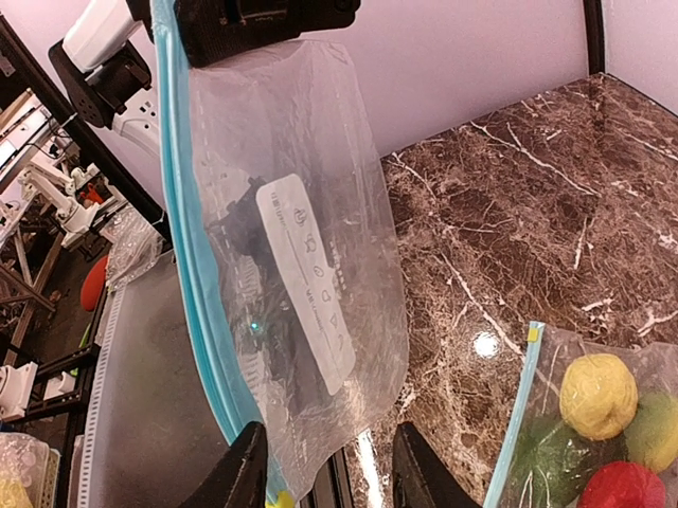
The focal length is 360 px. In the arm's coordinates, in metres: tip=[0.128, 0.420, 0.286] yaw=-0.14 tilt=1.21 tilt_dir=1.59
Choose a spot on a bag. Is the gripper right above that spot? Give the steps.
Bag: pixel (591, 439)
Where the gripper would land: (444, 490)
Gap right in the image ≈ 0.134 m
Gap up in the image ≈ 0.009 m
Image right, in the arm's axes = (cos(yaw), sin(yaw)) = (cos(-0.14), sin(-0.14)) = (0.990, -0.140)
Image up, in the arm's axes = (-sin(yaw), cos(yaw)) = (0.140, 0.990)
Move = gap right · image right + gap up · image up = 0.134 · (0.990, -0.140) + 0.009 · (0.140, 0.990) = (0.134, -0.010) m
New position = tip + move = (0.128, 0.420) + (0.134, -0.010) = (0.262, 0.410) m
Length of the move = √(0.134² + (-0.010)²) = 0.134 m
Lined up (within 0.02 m)? 0.134 ≥ 0.02, so no
